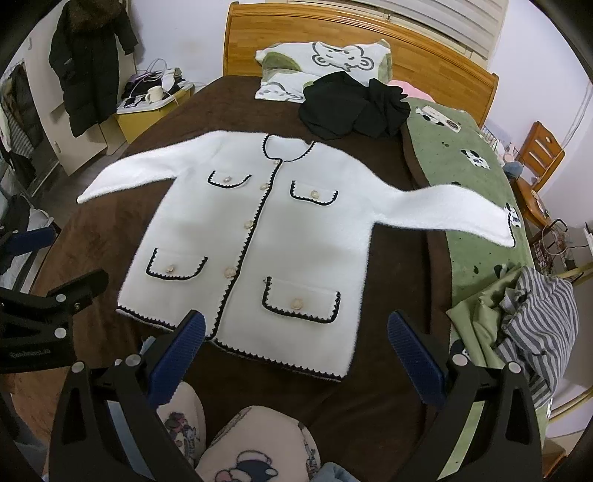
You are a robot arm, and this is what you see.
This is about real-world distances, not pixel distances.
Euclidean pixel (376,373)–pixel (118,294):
20 in.
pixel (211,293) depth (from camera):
14 in.
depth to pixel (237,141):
23 in.
